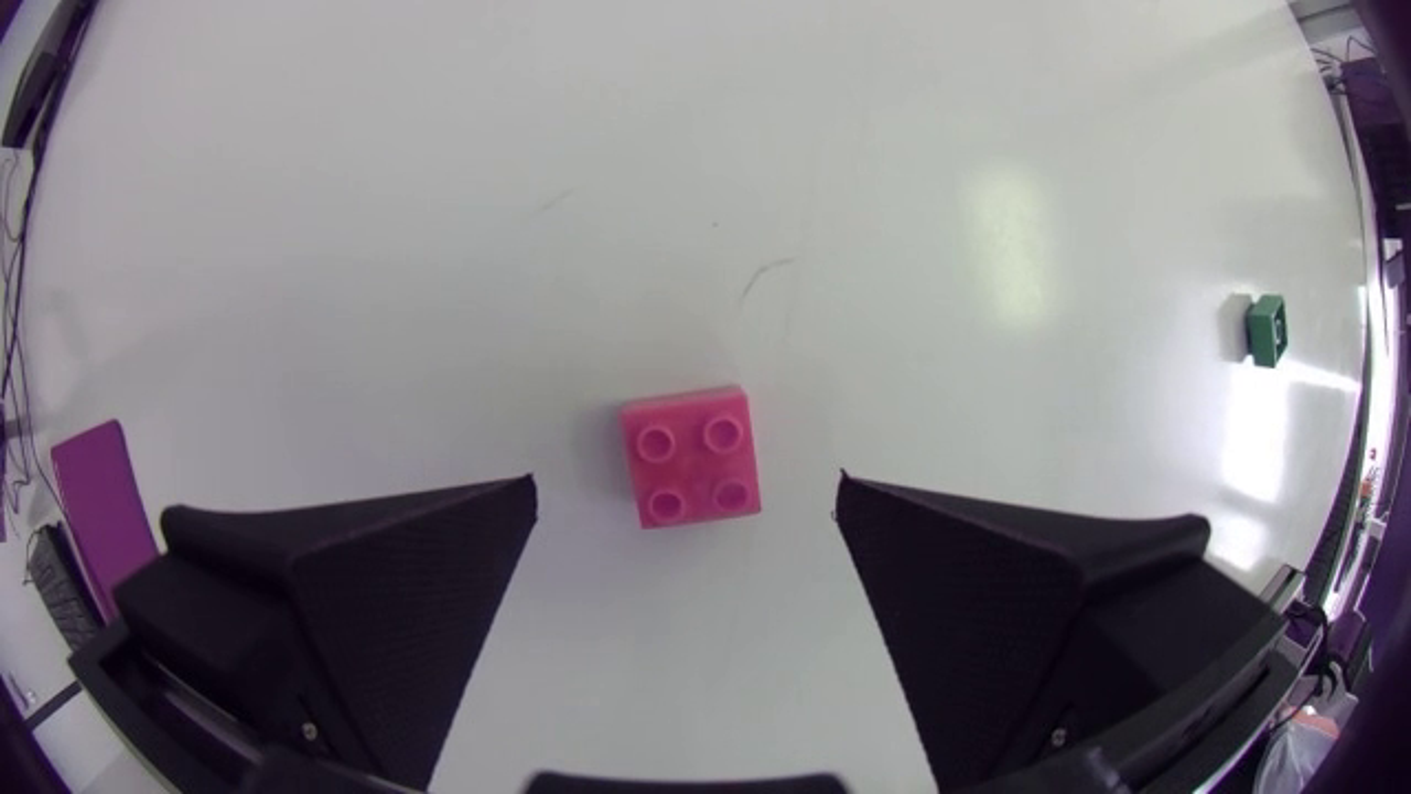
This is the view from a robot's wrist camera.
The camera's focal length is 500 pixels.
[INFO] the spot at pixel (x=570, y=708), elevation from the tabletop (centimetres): 0
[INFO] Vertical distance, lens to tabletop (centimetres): 14
